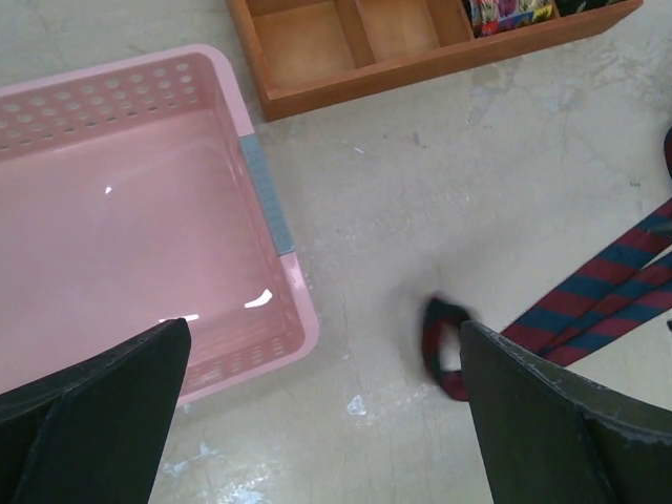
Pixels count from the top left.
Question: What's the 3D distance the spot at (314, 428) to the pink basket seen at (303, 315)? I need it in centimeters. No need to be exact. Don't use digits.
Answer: Thirteen centimetres.

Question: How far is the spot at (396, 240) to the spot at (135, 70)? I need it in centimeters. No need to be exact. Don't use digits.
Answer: Twenty-three centimetres.

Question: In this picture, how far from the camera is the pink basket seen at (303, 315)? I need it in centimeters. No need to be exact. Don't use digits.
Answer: Twenty-nine centimetres.

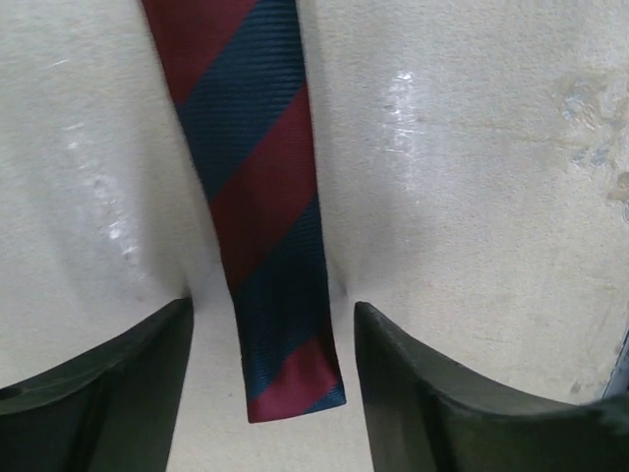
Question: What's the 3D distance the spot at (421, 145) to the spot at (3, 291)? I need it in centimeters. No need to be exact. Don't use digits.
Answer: Fourteen centimetres.

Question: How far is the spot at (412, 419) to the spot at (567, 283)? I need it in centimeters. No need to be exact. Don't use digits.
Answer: Fourteen centimetres.

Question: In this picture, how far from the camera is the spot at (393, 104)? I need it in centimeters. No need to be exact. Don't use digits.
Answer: Thirteen centimetres.

